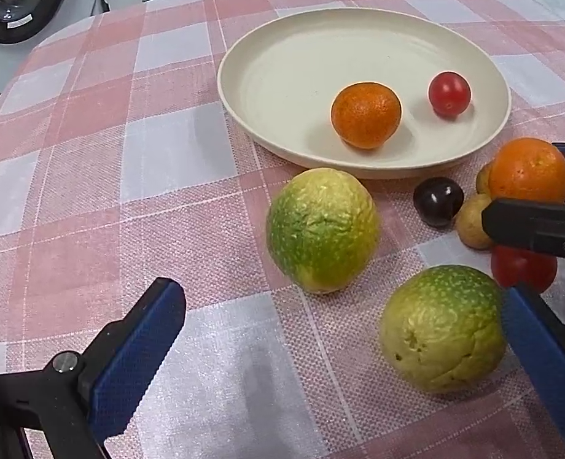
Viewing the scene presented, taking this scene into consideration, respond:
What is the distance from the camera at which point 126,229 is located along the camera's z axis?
0.195 meters

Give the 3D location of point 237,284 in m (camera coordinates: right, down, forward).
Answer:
(-0.021, 0.025, 0.173)

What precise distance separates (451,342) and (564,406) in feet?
0.152

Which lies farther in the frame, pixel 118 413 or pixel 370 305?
pixel 370 305

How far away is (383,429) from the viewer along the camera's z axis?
130 mm

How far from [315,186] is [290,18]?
0.203m

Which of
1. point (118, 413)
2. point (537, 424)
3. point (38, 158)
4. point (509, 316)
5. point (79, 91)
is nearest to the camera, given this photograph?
point (118, 413)

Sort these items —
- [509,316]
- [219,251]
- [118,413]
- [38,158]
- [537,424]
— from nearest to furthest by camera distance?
[118,413]
[509,316]
[537,424]
[219,251]
[38,158]

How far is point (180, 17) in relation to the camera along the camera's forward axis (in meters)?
0.353

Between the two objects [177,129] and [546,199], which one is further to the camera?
[177,129]

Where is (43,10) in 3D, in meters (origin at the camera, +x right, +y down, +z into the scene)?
(-0.828, -0.656, 0.903)

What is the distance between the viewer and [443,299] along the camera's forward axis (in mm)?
112

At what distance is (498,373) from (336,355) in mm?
71

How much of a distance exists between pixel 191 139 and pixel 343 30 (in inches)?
6.51

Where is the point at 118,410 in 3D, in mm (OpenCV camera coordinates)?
(-40, 44, 77)

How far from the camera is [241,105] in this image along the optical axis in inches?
9.20

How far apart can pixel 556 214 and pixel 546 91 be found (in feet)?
0.723

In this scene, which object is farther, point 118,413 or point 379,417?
point 379,417

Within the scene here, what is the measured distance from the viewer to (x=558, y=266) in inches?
6.24

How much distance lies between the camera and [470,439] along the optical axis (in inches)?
4.78

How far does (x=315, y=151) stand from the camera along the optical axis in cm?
21.3

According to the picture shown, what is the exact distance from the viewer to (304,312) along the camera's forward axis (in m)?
0.163

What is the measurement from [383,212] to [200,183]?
102mm
